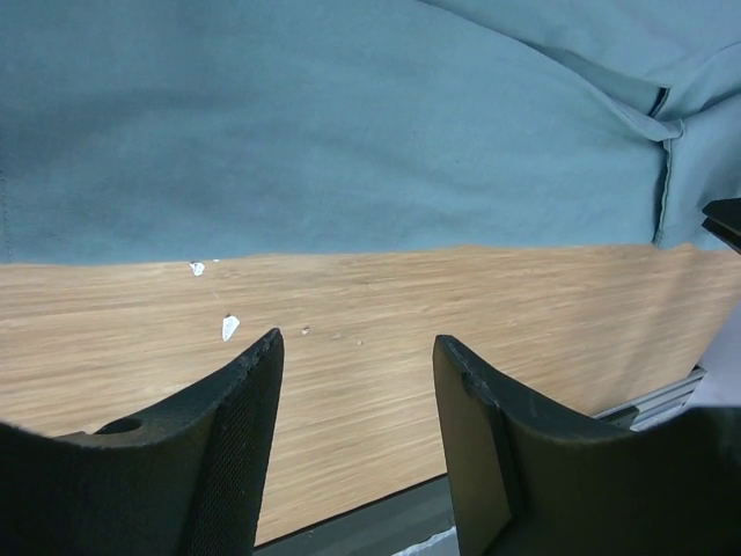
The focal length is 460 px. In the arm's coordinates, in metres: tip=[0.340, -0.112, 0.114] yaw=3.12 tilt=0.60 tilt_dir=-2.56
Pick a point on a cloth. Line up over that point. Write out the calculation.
Cloth: pixel (183, 130)
Where the gripper would land: (264, 225)
Gap right in the picture ≈ -0.029 m
Gap up in the picture ≈ 0.048 m
Picture right, in the arm's axes = (cos(yaw), sin(yaw)) = (cos(3.12), sin(3.12)) = (-1.000, 0.022)
Picture up, in the arm's axes = (-sin(yaw), cos(yaw)) = (-0.022, -1.000)
Move = gap right × picture right + gap up × picture up = -0.029 × (-1.000, 0.022) + 0.048 × (-0.022, -1.000) = (0.028, -0.049) m
New position = tip + move = (0.340, -0.112) + (0.028, -0.049) = (0.368, -0.161) m
Distance to move = √(0.028² + (-0.049)²) = 0.056 m
Lined up already (within 0.02 m)? 0.056 ≥ 0.02, so no
